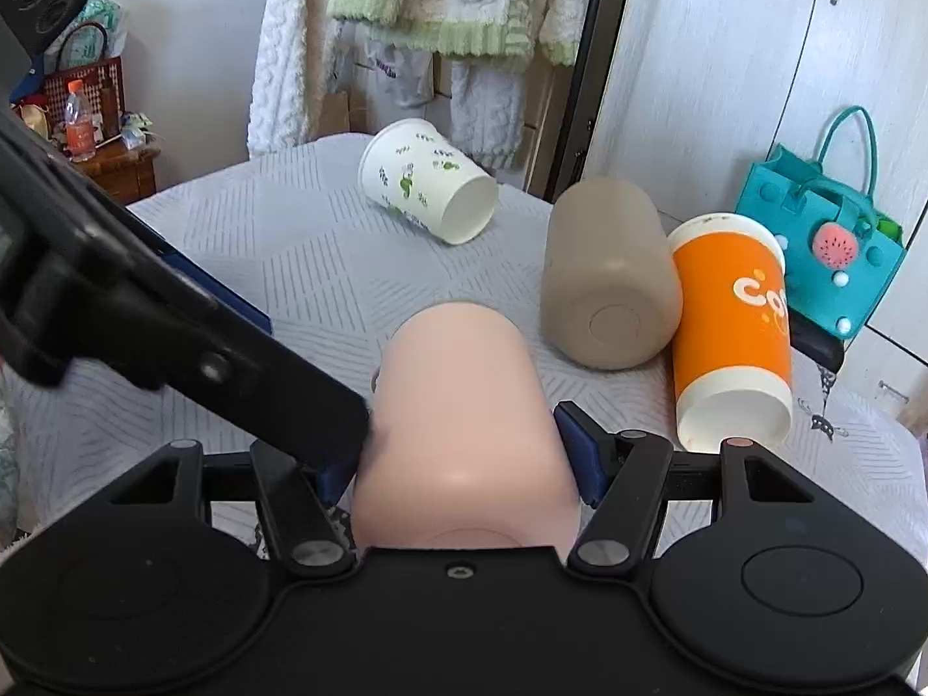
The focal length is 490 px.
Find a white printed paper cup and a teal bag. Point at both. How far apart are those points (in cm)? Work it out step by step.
White printed paper cup: pixel (411, 172), depth ≈ 30.5 cm
Teal bag: pixel (844, 251), depth ≈ 53.6 cm
Gap across the image ≈ 59.1 cm
Depth gap = 53.6 − 30.5 = 23.1 cm
Straight-line distance = √(gap across the image² + depth gap²) = √(59.1² + 23.1²) = 63.5 cm
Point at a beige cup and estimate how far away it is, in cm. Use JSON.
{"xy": [609, 300], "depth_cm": 22.4}
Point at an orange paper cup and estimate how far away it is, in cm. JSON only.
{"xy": [732, 362], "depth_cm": 19.4}
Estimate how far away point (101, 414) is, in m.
0.17
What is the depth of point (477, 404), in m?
0.12
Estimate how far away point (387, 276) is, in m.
0.29
